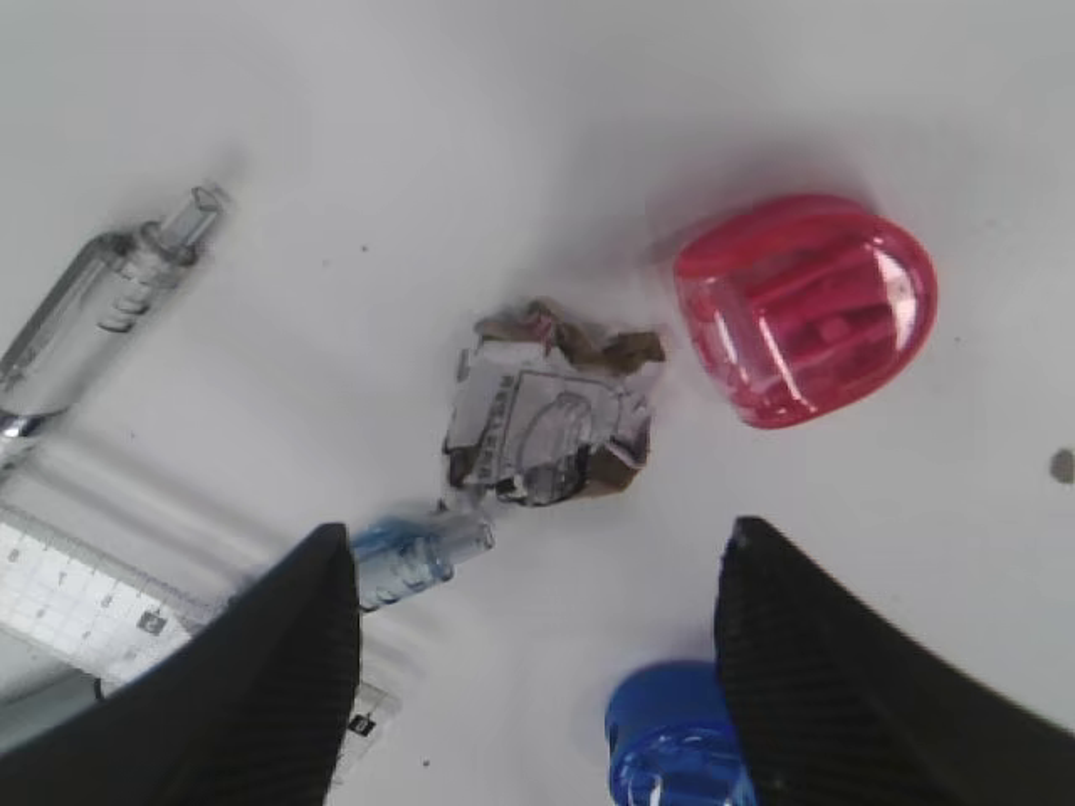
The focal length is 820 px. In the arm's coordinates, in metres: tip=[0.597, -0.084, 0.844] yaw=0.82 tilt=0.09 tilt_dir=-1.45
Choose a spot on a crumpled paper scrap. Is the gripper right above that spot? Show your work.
Crumpled paper scrap: pixel (541, 423)
Spot straight below the gripper: (537, 460)
Error right in the image ≈ 0.001 m
Error up in the image ≈ 0.005 m
Image right, in the arm's axes = (cos(yaw), sin(yaw)) = (cos(0.82), sin(0.82)) = (0.682, 0.731)
Image up, in the arm's axes = (-sin(yaw), cos(yaw)) = (-0.731, 0.682)
Move = error right × image right + error up × image up = 0.001 × (0.682, 0.731) + 0.005 × (-0.731, 0.682) = (-0.003, 0.004) m
New position = tip + move = (0.597, -0.084) + (-0.003, 0.004) = (0.594, -0.080) m
Length of the move = √((-0.003)² + 0.004²) = 0.005 m
Lined up (within 0.02 m)? 0.005 < 0.02, so yes
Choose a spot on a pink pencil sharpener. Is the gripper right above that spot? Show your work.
Pink pencil sharpener: pixel (807, 308)
Spot straight below the gripper: (537, 460)
Error right in the image ≈ 0.047 m
Error up in the image ≈ 0.022 m
Image right, in the arm's axes = (cos(yaw), sin(yaw)) = (cos(0.82), sin(0.82)) = (0.682, 0.731)
Image up, in the arm's axes = (-sin(yaw), cos(yaw)) = (-0.731, 0.682)
Move = error right × image right + error up × image up = 0.047 × (0.682, 0.731) + 0.022 × (-0.731, 0.682) = (0.016, 0.049) m
New position = tip + move = (0.597, -0.084) + (0.016, 0.049) = (0.613, -0.035) m
Length of the move = √(0.016² + 0.049²) = 0.052 m
Lined up (within 0.02 m)? 0.052 ≥ 0.02, so no
